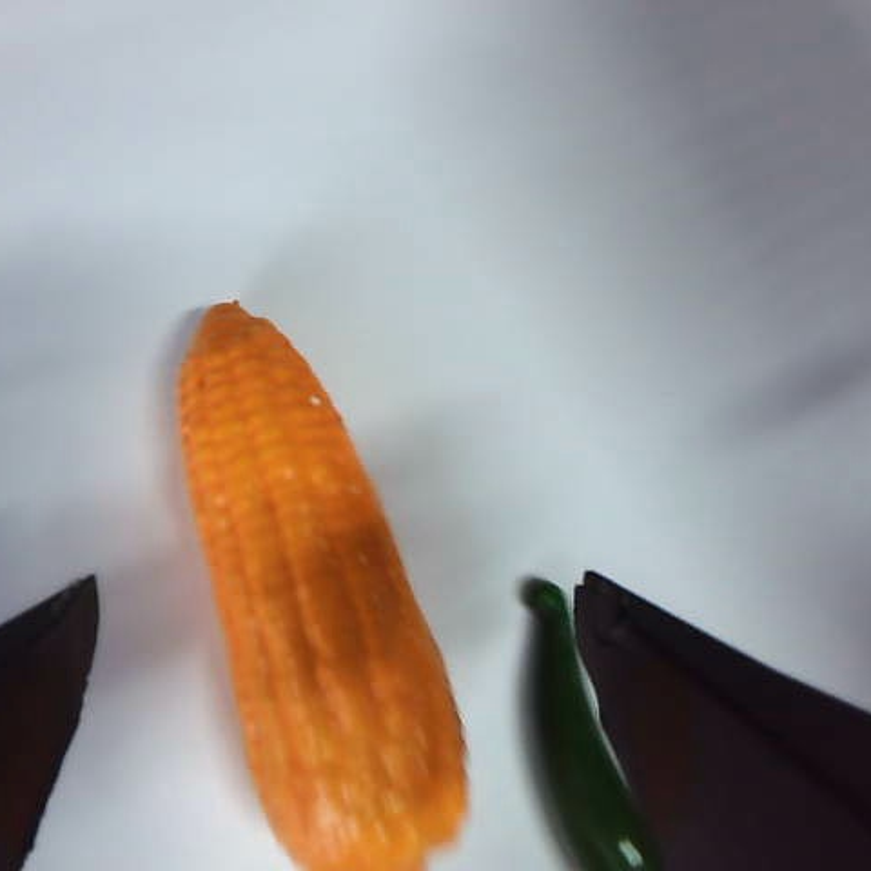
Quick one: lateral offset from the jaws to the orange corn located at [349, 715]? Tell me briefly.
Close to 0.2 centimeters right.

Given the gripper's current pointing direction, how far ahead of the fingertips is the orange corn? Tell me briefly.
It's 2.7 centimeters.

